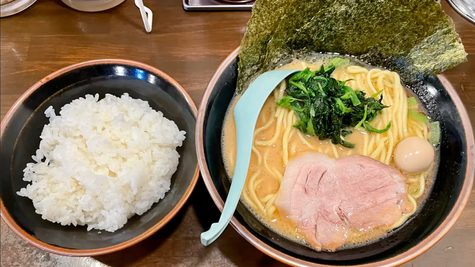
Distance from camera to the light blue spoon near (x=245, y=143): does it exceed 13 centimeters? yes
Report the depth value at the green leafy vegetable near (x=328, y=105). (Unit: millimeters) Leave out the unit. 278
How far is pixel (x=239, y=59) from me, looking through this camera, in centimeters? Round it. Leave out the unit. 27
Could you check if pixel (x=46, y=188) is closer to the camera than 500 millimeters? yes
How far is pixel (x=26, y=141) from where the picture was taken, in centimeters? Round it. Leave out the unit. 28
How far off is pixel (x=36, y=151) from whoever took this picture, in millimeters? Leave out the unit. 279
